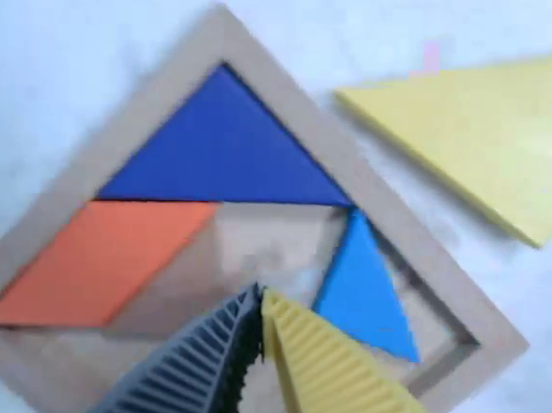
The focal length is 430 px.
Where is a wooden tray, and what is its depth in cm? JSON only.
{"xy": [295, 113], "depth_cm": 11.0}
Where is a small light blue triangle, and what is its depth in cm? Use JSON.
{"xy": [363, 291], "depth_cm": 11.9}
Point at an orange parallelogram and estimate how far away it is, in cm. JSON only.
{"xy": [103, 257], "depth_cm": 11.8}
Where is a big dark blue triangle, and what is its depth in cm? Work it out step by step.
Pixel: (223, 142)
Edges: (224, 200), (227, 64)
Span in the image = √((227 - 224)² + (200 - 64)²) = 136 px
Actual span ≈ 3.5 cm
Depth = focal length · actual span / span in the image = 430 · 3.5 / 136 = 11.1 cm
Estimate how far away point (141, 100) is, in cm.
11.0
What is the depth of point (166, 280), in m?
0.122
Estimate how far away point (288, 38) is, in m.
0.117
